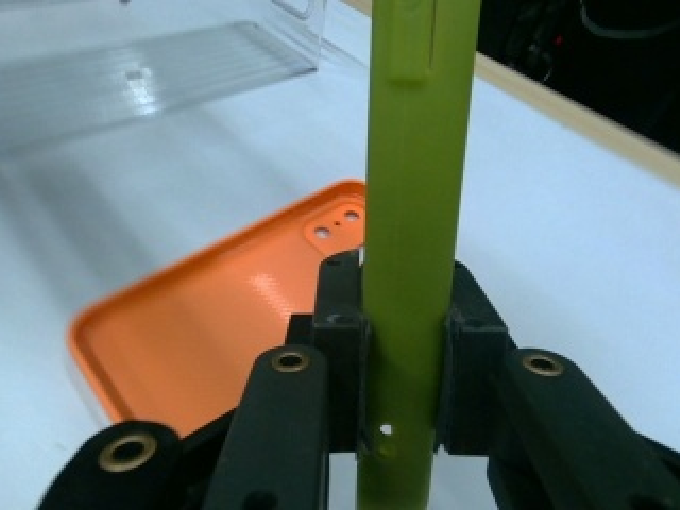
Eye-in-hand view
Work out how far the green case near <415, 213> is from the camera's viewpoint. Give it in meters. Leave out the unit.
0.071
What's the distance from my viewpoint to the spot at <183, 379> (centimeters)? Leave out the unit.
16.9
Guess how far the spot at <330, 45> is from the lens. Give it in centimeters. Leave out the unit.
38.2
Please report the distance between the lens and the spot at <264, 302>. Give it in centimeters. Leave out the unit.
19.6
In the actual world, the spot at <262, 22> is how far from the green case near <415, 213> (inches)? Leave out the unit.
14.9
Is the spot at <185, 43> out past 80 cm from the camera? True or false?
false
